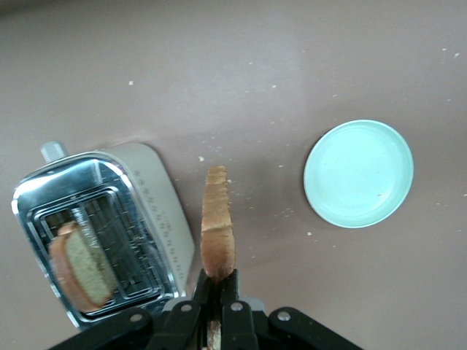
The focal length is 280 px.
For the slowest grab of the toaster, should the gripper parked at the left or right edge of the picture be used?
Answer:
right
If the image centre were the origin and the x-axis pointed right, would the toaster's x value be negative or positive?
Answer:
negative
